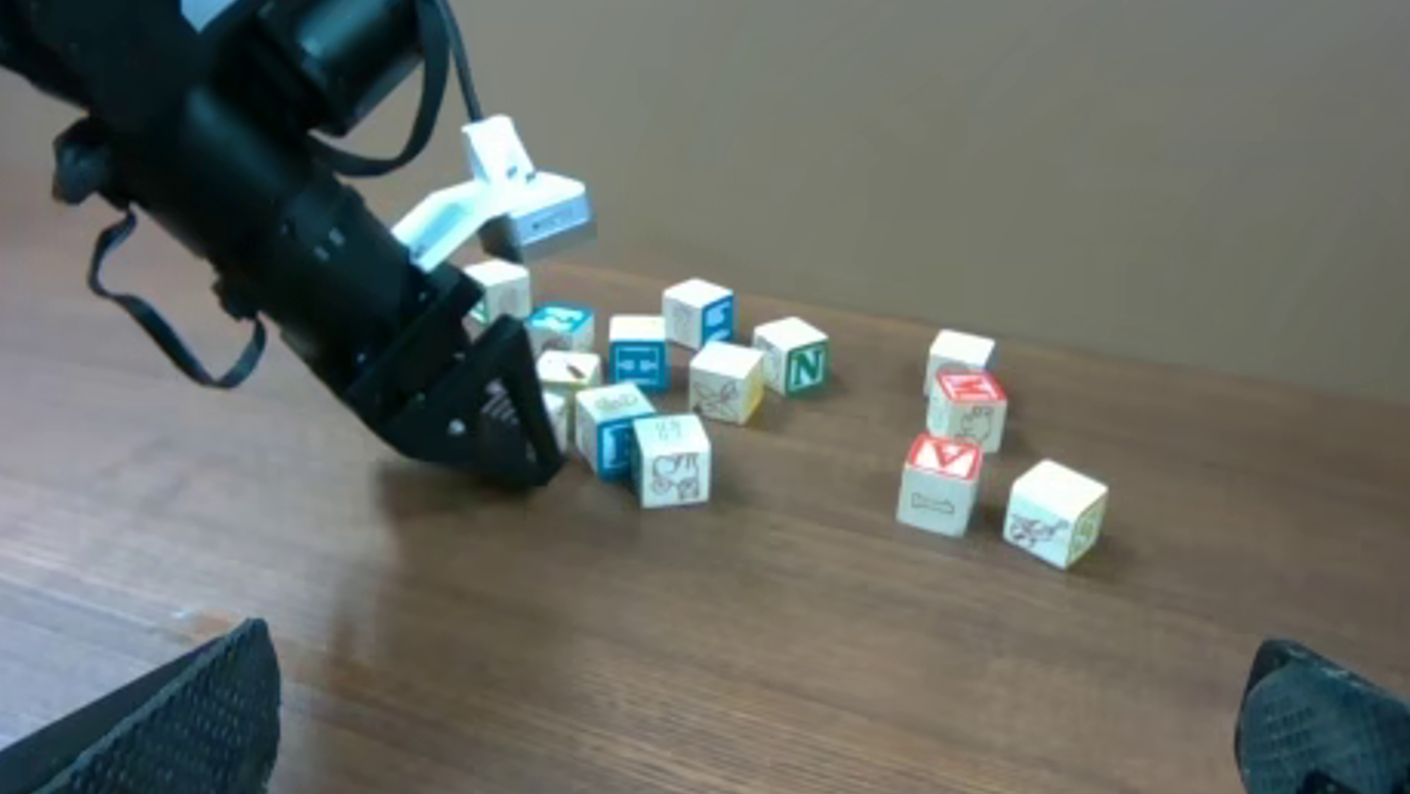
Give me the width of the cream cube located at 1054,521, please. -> 0.040 m
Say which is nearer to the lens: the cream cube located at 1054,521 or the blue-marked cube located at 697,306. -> the cream cube
